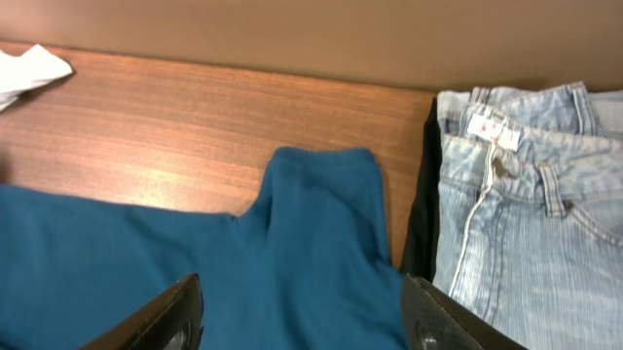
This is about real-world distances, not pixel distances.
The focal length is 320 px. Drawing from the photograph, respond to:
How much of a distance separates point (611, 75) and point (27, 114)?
0.713m

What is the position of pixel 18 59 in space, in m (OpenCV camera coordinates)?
(-0.441, -0.175, 0.477)

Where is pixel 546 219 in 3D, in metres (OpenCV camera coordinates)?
(0.198, 0.037, 0.259)

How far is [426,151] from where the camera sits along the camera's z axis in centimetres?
34.5

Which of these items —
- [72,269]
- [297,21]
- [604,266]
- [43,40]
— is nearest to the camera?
[604,266]

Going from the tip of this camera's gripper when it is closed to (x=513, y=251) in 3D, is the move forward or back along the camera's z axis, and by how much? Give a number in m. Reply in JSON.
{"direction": "forward", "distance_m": 0.156}

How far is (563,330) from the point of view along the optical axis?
0.736 ft

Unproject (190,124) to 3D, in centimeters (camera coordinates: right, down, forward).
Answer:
(-15.4, -6.4, 41.1)

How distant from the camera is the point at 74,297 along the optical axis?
0.344m

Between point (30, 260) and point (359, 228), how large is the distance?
385 mm

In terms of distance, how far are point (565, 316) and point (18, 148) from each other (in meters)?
0.638

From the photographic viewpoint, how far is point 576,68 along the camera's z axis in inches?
11.74

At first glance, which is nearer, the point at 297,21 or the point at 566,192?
the point at 566,192

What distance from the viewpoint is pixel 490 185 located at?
252mm

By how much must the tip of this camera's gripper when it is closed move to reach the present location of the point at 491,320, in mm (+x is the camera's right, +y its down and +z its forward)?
(135, 73, 136)

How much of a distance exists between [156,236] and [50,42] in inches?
15.18

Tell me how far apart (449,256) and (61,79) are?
574mm

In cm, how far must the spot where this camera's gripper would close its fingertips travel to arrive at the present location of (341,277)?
23.0

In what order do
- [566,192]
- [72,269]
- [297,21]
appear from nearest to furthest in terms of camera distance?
[566,192] < [297,21] < [72,269]

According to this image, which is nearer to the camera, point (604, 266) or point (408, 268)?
point (604, 266)

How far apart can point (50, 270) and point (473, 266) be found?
44.3cm

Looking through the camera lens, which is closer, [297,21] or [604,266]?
[604,266]

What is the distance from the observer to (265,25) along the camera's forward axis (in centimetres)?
34.4

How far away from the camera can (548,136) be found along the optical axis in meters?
0.288

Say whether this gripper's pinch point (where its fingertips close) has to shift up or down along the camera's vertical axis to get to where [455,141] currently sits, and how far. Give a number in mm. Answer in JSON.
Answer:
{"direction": "up", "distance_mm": 64}

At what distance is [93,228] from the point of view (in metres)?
0.373

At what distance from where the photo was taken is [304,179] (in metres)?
0.342
